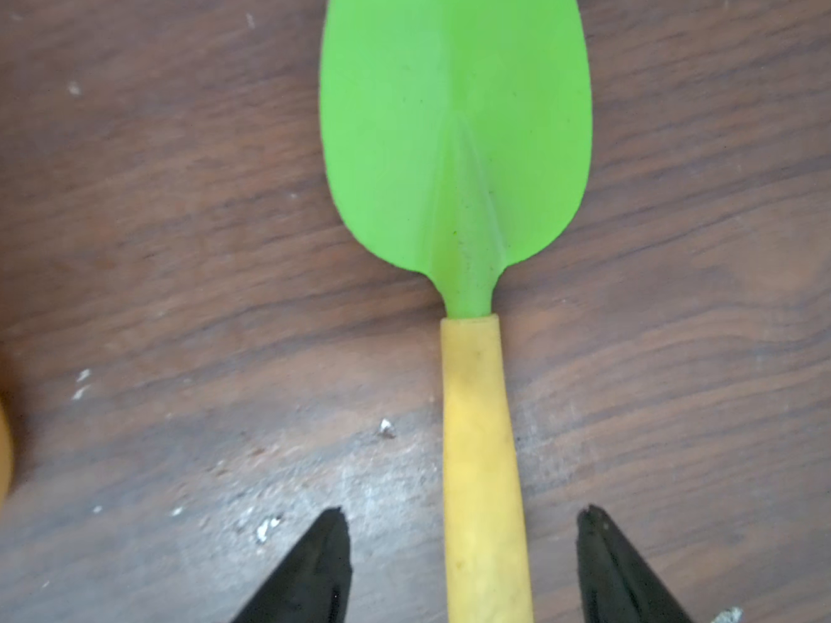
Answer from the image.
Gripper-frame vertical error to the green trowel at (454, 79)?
up: 8.6 cm
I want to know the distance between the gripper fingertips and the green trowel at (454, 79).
10.7 cm
